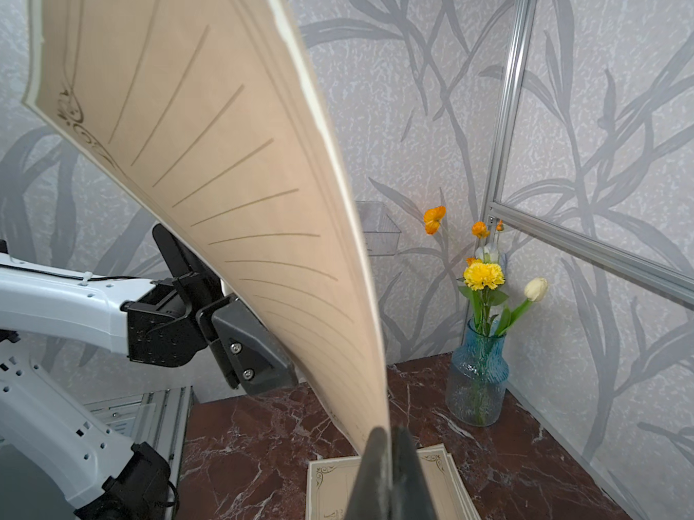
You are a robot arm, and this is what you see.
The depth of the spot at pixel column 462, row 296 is 95.8 cm.
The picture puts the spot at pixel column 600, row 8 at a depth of 55.7 cm.
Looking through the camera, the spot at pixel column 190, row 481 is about 63.2 cm away.
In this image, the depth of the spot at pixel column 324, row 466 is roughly 64.5 cm.
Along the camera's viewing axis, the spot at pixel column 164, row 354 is 35.3 cm out.
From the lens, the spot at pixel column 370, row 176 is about 76.5 cm away.
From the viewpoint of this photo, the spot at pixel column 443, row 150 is 78.5 cm away.
